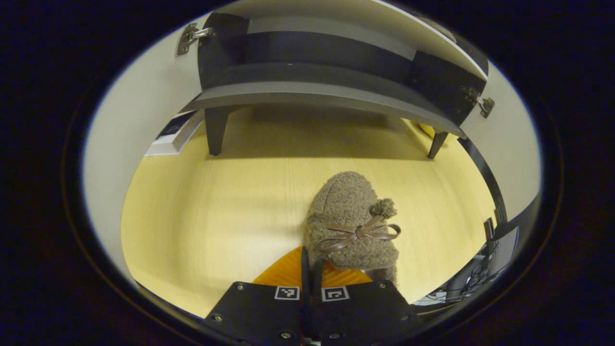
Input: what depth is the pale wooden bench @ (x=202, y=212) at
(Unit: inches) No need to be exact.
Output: 6 inches
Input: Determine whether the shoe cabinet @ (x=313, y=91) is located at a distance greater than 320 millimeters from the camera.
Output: no
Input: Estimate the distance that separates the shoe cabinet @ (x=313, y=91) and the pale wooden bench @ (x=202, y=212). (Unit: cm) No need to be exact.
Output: 22 centimeters
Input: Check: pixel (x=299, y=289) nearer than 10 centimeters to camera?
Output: yes
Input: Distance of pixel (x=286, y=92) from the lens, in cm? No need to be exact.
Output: 13 centimeters
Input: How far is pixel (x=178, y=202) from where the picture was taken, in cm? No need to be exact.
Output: 16 centimeters
